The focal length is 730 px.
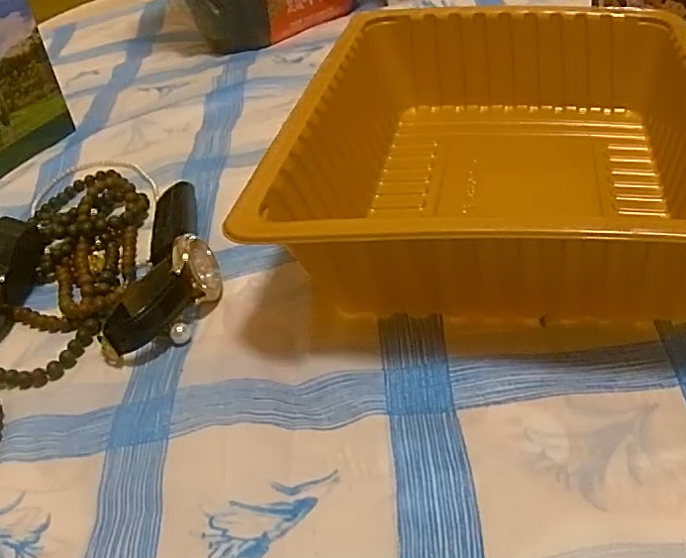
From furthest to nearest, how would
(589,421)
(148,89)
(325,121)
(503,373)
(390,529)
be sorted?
(148,89) > (325,121) > (503,373) > (589,421) > (390,529)

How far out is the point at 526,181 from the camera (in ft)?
1.282

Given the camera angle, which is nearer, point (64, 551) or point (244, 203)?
point (64, 551)

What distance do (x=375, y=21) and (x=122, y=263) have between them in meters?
0.222

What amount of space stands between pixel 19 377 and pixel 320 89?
0.207 m

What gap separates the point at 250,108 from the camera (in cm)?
53.2

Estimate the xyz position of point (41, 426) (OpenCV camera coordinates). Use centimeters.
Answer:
(-13.3, 6.0, 30.2)

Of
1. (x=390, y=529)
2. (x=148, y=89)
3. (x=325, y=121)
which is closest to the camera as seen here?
(x=390, y=529)

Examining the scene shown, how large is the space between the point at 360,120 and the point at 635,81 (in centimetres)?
17.9

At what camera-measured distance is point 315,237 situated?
277mm

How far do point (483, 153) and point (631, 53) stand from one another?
0.124m

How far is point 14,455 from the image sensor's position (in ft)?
0.952

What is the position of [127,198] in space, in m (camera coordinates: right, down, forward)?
(-0.131, -0.053, 0.442)

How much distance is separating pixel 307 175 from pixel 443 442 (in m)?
0.141

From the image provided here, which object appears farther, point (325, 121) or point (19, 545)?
point (325, 121)

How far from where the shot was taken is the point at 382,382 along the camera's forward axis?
0.944 ft

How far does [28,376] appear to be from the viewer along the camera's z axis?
32.6 centimetres

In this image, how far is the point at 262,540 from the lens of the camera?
0.235 m

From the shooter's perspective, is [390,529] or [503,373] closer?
[390,529]

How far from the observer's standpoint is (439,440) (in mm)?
260

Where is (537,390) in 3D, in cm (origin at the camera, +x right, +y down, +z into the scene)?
(7.3, 4.1, 27.2)

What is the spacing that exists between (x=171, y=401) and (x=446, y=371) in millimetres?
113

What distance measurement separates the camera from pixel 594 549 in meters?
0.213
